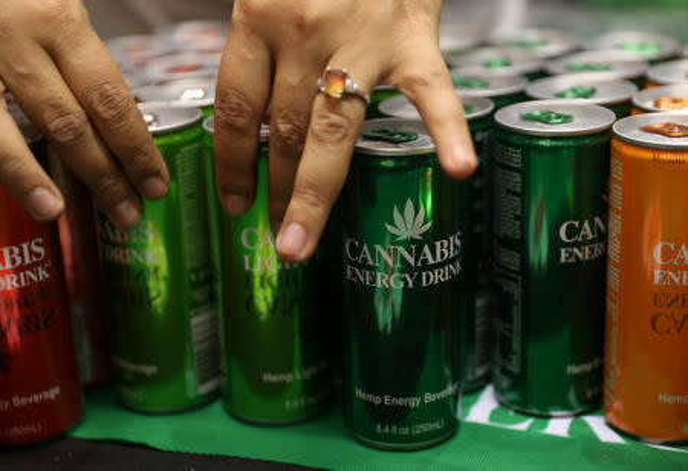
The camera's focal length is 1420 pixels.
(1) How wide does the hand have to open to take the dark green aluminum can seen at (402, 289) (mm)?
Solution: About 51 mm.
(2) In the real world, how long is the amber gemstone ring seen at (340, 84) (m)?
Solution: About 0.021 m.
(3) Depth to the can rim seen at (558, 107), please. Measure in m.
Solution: About 0.620 m.
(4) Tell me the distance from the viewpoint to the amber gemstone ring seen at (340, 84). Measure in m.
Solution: About 0.547 m.
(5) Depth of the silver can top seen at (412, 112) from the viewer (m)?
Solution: About 0.629 m.
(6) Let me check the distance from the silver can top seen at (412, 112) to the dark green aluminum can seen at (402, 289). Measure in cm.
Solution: About 9.0 cm.
